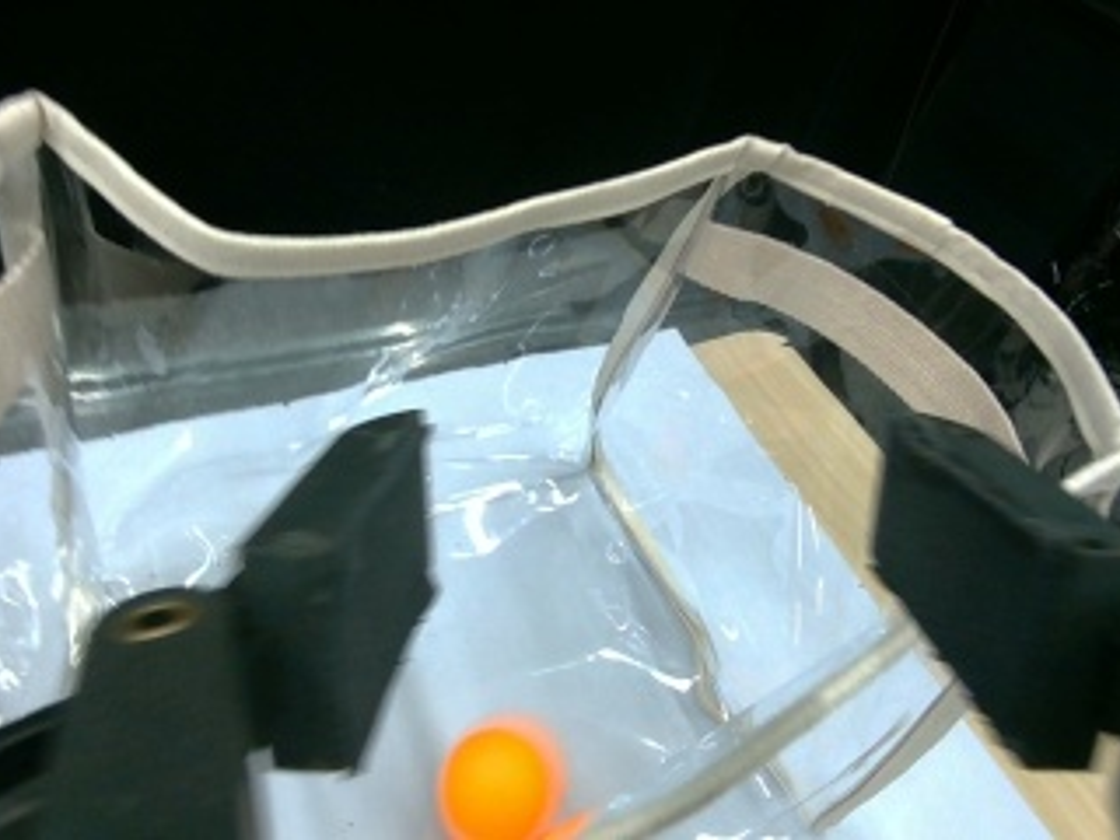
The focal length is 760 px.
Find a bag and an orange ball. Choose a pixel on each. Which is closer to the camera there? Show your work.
Bag: at (428, 239), depth ≈ 18.1 cm
Orange ball: at (498, 782), depth ≈ 27.6 cm
Depths: 18.1 < 27.6
Closer: bag
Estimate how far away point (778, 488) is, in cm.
42.5
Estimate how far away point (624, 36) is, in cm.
111.8
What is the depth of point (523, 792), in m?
0.28
